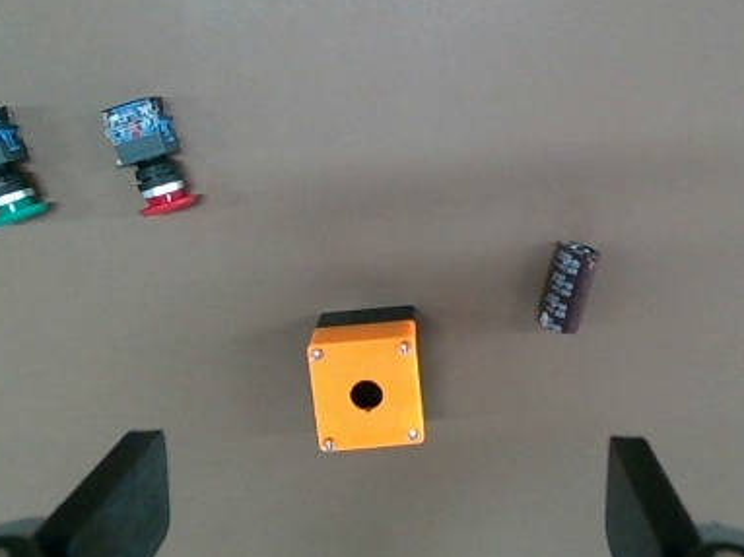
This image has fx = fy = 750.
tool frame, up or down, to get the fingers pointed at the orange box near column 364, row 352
Move down.

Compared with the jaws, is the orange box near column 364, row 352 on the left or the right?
Going by the photo, left.

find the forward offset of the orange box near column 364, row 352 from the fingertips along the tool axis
It's 328 millimetres.

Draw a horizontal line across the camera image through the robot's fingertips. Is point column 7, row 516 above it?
No.

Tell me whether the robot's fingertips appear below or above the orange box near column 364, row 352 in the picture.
In the picture, the robot's fingertips are below the orange box near column 364, row 352.

